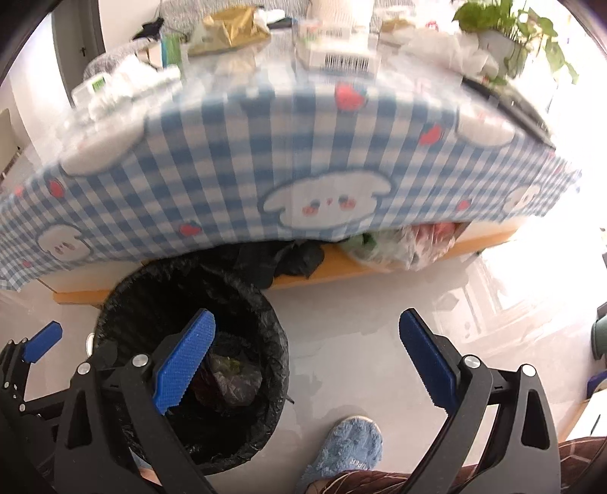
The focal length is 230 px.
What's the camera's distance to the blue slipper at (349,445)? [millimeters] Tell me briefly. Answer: The blue slipper at (349,445) lies at roughly 316 mm from the camera.
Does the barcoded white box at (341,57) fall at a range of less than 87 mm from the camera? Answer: nope
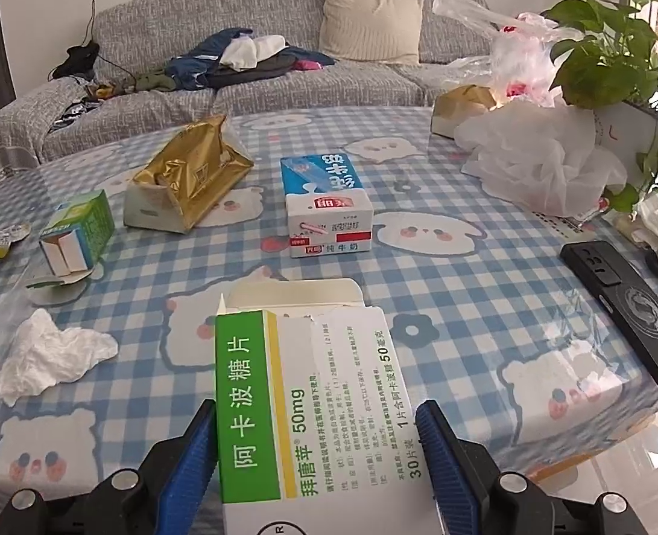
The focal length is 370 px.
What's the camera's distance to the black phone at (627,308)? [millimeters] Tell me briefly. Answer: The black phone at (627,308) lies at roughly 237 mm from the camera.
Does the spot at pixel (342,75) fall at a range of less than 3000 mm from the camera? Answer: yep
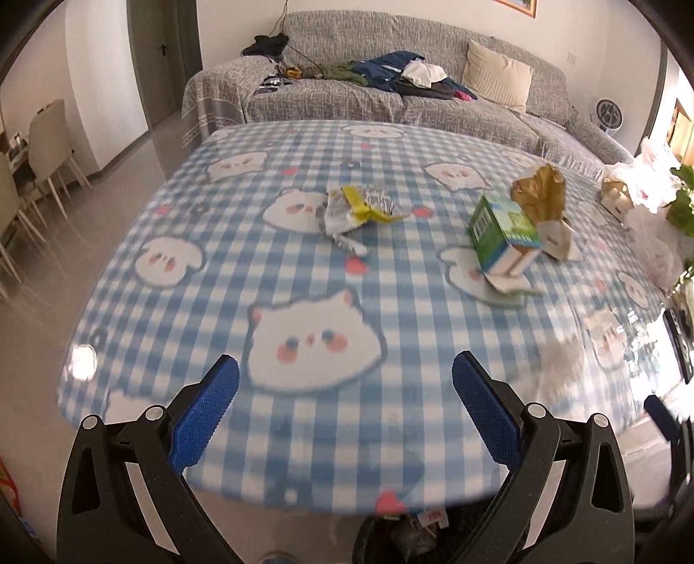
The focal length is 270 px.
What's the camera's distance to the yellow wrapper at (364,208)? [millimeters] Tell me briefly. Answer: The yellow wrapper at (364,208) lies at roughly 244 mm from the camera.
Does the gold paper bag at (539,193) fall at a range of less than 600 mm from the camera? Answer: yep
